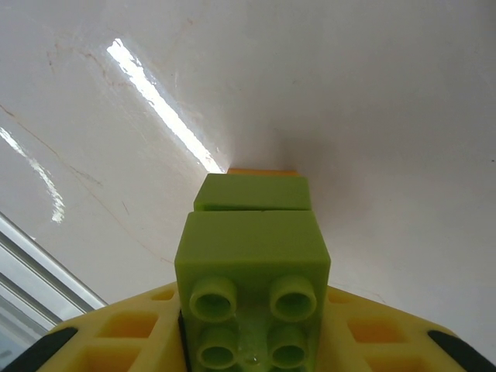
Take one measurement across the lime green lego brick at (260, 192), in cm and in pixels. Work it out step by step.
Physical size ≈ 3.3 cm
Edge pixels: (198, 192), (308, 192)
Size in pixels = 308 - 198 = 110 px
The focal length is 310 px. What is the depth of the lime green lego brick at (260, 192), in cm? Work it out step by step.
Depth = focal length × physical size / size in pixels = 310 × 3.3 / 110 = 9.3 cm
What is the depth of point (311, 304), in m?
0.07
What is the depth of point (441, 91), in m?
0.12
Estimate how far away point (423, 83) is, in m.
0.11
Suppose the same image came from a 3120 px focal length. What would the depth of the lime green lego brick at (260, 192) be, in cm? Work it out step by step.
Depth = focal length × physical size / size in pixels = 3120 × 3.3 / 110 = 93.6 cm
